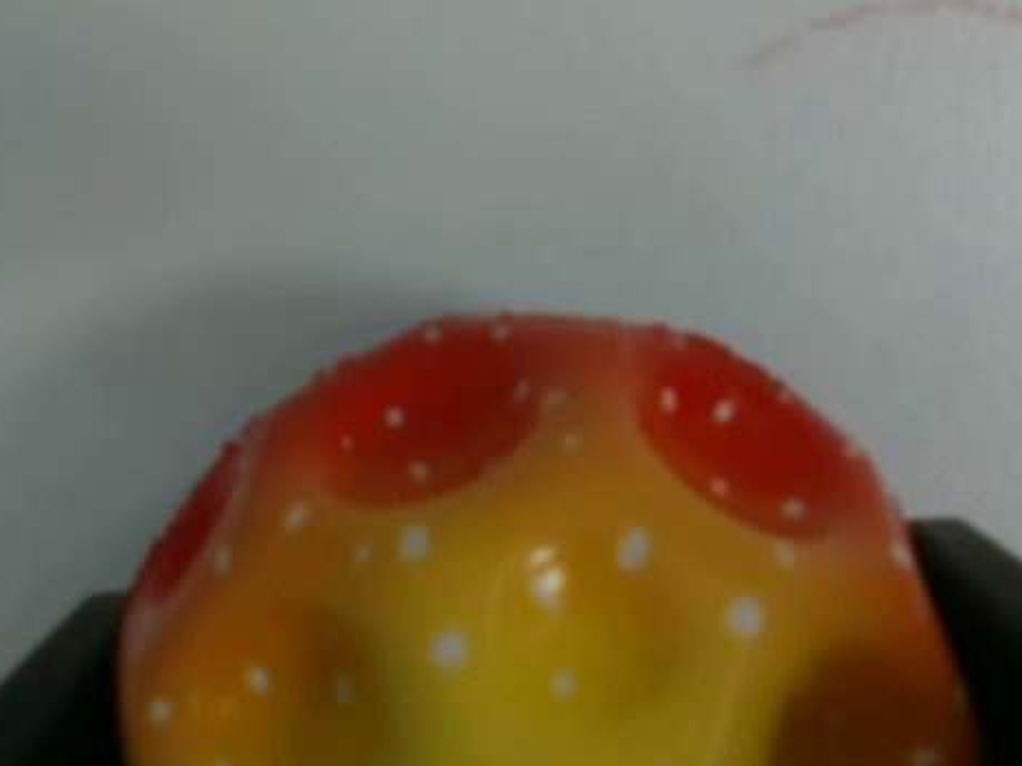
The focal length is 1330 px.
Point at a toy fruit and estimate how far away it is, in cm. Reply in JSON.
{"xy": [547, 613], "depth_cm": 7.6}
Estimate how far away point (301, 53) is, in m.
0.13
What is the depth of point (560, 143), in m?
0.13
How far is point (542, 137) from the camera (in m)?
0.13
